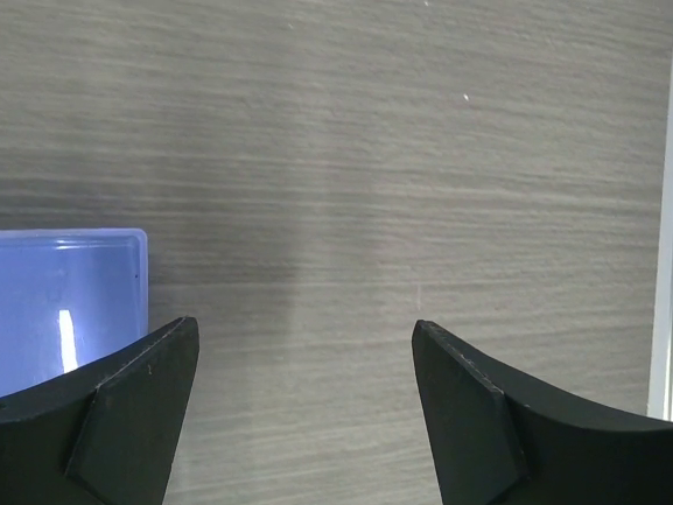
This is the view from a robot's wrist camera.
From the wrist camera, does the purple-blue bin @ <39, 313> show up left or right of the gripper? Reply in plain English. Going by the photo, left.
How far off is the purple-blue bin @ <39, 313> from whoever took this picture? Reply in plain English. Around 18.1 cm.
